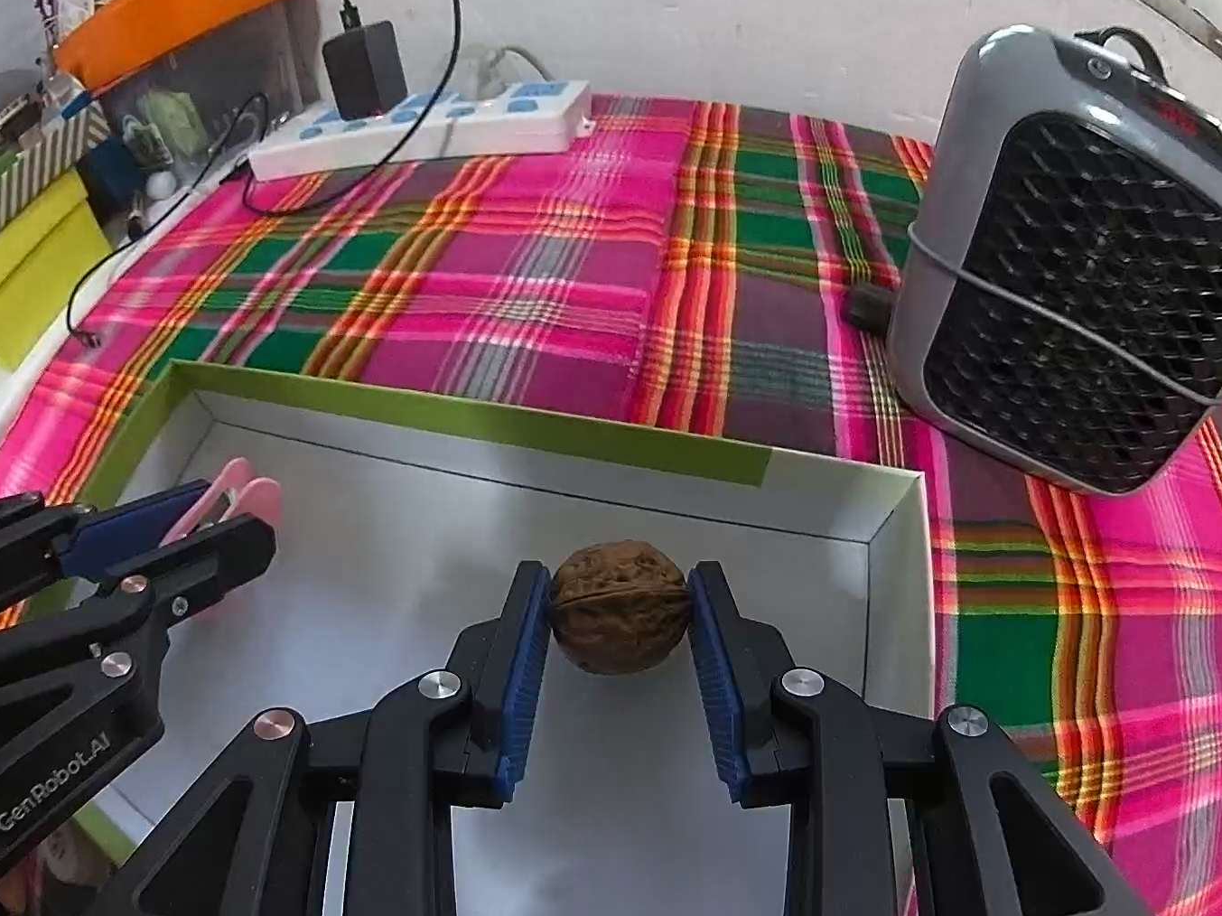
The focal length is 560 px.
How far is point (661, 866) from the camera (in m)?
0.096
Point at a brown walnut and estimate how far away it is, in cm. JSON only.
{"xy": [619, 604], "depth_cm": 10.4}
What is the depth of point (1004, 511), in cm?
14.4
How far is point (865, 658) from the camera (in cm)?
12.1
